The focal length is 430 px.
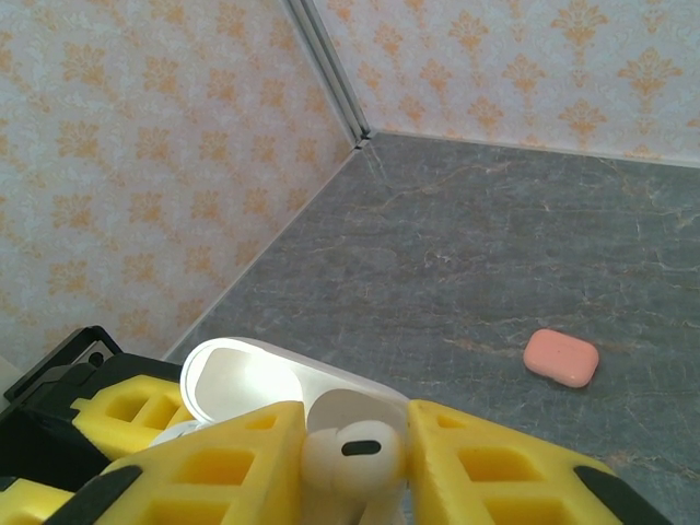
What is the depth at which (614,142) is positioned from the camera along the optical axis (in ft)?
1.797

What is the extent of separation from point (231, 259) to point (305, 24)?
16.60 inches

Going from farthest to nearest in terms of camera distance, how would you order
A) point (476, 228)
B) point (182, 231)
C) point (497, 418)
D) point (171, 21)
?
point (182, 231) > point (171, 21) > point (476, 228) > point (497, 418)

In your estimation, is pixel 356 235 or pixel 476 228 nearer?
pixel 476 228

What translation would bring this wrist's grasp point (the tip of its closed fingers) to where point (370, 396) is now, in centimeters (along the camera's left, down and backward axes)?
(-0.3, -0.4, -0.3)

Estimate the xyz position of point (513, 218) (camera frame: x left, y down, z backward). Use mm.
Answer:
(-201, -51, -538)

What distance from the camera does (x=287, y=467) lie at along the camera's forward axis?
0.238 ft

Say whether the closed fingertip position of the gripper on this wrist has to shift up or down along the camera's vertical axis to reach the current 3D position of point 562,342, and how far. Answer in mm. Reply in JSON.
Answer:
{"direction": "down", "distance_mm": 42}

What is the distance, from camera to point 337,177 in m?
0.767

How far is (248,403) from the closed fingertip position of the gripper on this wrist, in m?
0.027

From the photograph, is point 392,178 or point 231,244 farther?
point 231,244

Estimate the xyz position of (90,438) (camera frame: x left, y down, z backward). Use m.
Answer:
(0.073, 0.050, -0.117)

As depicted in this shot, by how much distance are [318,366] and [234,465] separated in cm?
3.2

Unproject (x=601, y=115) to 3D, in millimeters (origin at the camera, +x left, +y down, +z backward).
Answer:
(-310, -180, -533)

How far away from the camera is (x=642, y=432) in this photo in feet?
1.115

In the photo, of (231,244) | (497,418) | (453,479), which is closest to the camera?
(453,479)

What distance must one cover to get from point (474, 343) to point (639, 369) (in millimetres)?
147

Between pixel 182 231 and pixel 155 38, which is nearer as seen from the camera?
pixel 155 38

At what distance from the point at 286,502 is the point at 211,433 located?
0.018 m

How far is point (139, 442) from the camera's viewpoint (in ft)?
0.364

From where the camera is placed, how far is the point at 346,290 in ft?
1.894

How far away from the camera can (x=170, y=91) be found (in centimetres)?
61.5

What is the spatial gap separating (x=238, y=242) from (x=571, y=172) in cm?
53.8

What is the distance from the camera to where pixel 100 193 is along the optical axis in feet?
1.932

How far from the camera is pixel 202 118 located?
25.96 inches

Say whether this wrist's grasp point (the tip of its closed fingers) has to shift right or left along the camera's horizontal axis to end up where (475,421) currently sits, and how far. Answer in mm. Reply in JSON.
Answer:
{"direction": "right", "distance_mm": 22}

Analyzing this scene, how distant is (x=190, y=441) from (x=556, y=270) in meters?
0.466
